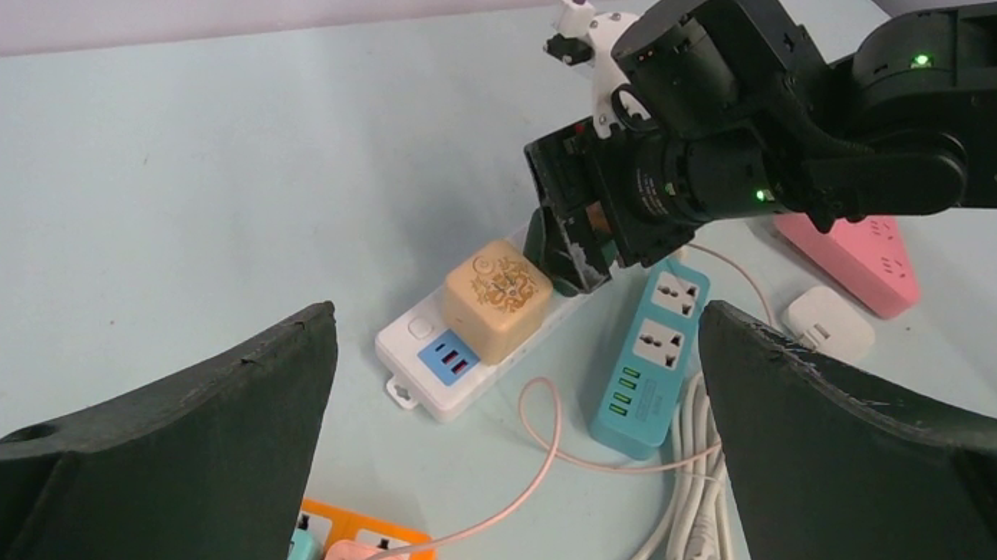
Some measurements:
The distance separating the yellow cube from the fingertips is 0.255 m.
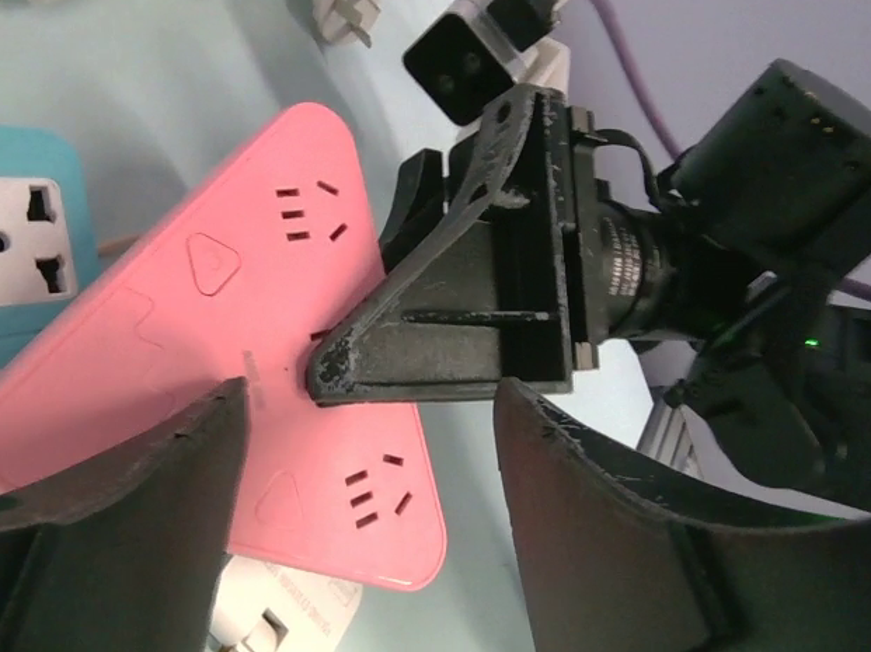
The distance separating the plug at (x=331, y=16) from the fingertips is 0.216 m.
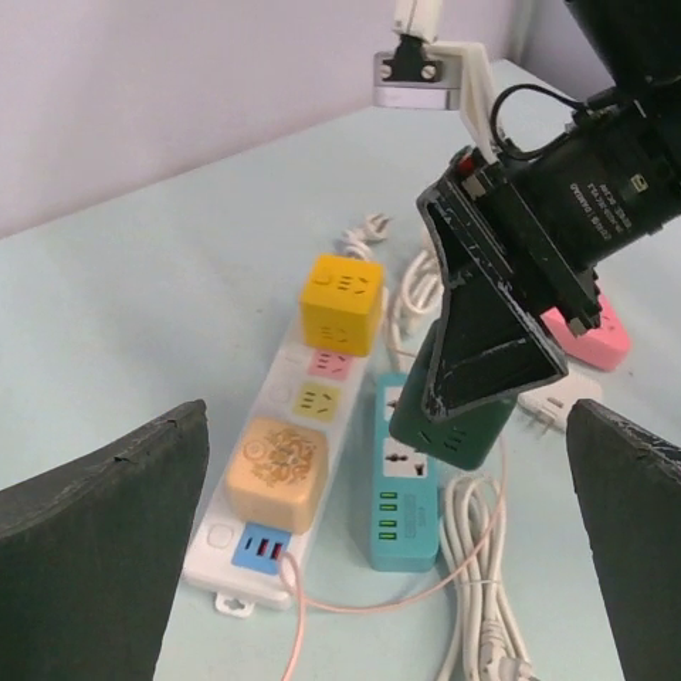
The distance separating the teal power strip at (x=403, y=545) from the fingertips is 0.308 m.
